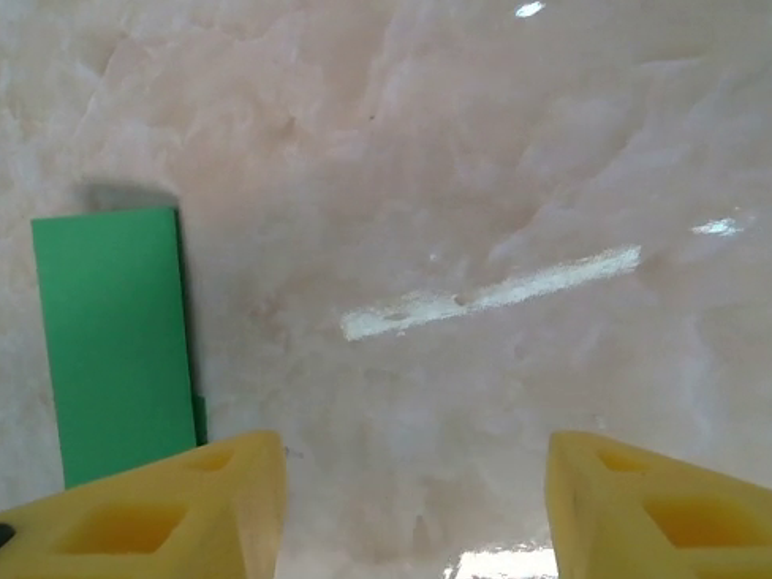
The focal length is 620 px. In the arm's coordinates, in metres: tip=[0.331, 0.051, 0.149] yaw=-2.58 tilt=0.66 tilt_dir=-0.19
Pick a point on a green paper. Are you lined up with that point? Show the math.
Green paper: at (108, 266)
Spot straight below the gripper: (616, 318)
Offset right in the picture ≈ -0.238 m
Offset up in the picture ≈ 0.011 m
Picture right, in the arm's axes = (cos(yaw), sin(yaw)) = (cos(-2.58), sin(-2.58)) = (-0.846, -0.533)
Picture up, in the arm's axes = (-sin(yaw), cos(yaw)) = (0.533, -0.846)
Move = offset right × picture right + offset up × picture up = -0.238 × (-0.846, -0.533) + 0.011 × (0.533, -0.846) = (0.207, 0.118) m
Goal = tip + move = (0.331, 0.051) + (0.207, 0.118) = (0.538, 0.169) m
Length of the move = √(0.207² + 0.118²) = 0.238 m
Lined up (within 0.02 m)? 0.238 ≥ 0.02, so no
